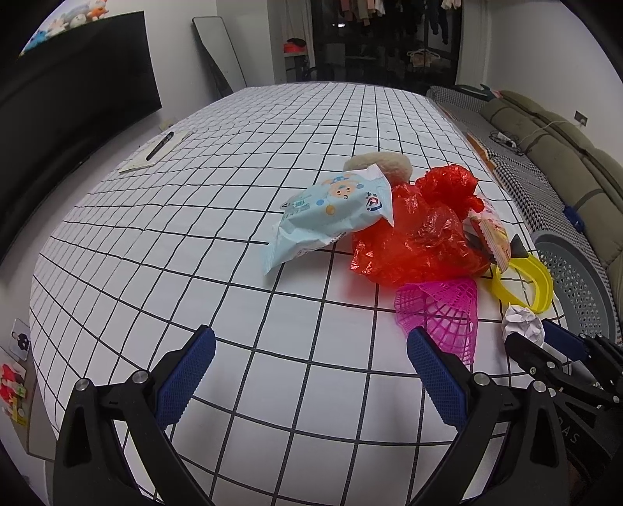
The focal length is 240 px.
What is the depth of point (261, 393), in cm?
13.3
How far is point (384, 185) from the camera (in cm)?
16.8
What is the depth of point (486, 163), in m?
1.065
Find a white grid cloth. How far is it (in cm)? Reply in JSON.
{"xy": [310, 406], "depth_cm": 12.7}
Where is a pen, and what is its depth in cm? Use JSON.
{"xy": [169, 136], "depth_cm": 46.6}
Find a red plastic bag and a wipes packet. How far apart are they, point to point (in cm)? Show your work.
Red plastic bag: at (425, 246), depth: about 14.0 cm
Wipes packet: at (342, 204), depth: about 15.9 cm
Gap in the image plane: about 5.9 cm
Depth gap = 15.9 - 14.0 = 1.9 cm
Distance = sqrt(gap in the image plane^2 + depth gap^2) = sqrt(5.9^2 + 1.9^2) = 6.2 cm
